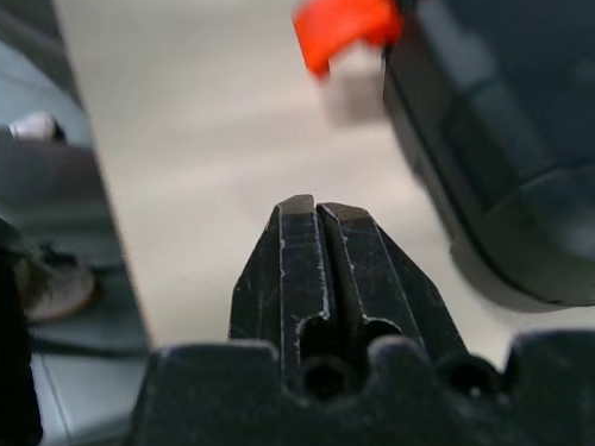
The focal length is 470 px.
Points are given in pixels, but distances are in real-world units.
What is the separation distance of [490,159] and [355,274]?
9.0cm

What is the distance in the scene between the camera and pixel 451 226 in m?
0.176

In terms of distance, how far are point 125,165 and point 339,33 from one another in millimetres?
96

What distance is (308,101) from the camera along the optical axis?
19.8cm

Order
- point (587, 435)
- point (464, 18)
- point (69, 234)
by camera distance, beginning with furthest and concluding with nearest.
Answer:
point (69, 234) > point (464, 18) > point (587, 435)

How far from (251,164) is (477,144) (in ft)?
0.275

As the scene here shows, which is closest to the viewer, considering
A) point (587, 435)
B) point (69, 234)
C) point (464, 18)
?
point (587, 435)

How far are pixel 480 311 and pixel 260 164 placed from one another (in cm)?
9.7

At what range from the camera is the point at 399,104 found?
186 millimetres

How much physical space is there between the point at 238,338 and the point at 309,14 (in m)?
0.141

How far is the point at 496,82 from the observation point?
14.1 centimetres

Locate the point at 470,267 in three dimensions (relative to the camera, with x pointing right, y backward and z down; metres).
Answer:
(0.062, -0.171, 0.016)

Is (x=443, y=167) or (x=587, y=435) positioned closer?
(x=587, y=435)

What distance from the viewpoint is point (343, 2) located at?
16.5 centimetres

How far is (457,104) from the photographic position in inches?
5.88

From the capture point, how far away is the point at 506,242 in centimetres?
14.5

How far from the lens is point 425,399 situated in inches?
2.24

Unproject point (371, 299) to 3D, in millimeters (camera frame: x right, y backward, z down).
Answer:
(11, -68, 11)

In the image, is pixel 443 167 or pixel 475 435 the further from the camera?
pixel 443 167

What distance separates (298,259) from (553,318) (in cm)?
13.4

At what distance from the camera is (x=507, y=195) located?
139mm

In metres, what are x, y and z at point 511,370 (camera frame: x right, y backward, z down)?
(0.028, -0.062, 0.019)

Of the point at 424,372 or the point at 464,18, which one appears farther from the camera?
the point at 464,18
